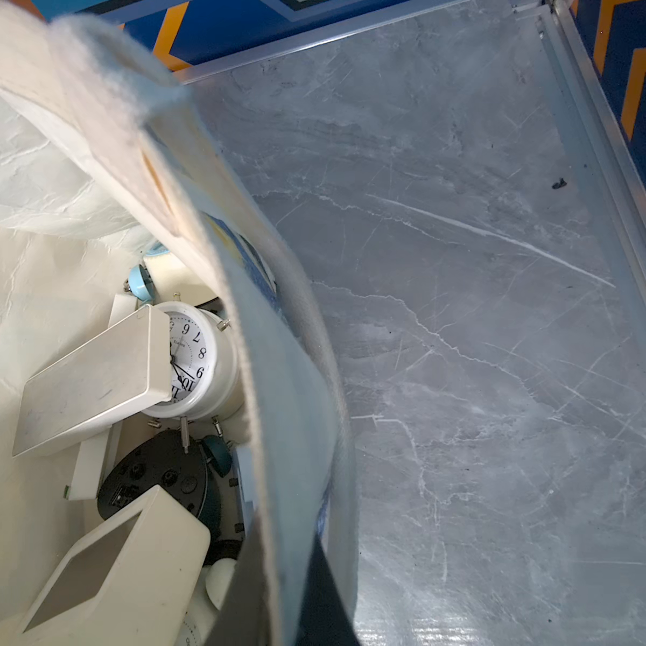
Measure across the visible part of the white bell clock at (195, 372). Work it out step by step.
Real span ≈ 8.0 cm
Opposite edges: (191, 420), (202, 310)
Apparent span = √((202 − 191)² + (420 − 310)²) = 111 px
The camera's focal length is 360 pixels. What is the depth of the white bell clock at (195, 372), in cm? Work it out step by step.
Depth = focal length × real span ÷ apparent span = 360 × 8.0 ÷ 111 = 25.9 cm
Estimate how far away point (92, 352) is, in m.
0.275
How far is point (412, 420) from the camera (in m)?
0.326
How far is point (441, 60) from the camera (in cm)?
40.2
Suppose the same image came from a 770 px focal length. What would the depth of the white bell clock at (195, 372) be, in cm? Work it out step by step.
Depth = focal length × real span ÷ apparent span = 770 × 8.0 ÷ 111 = 55.5 cm
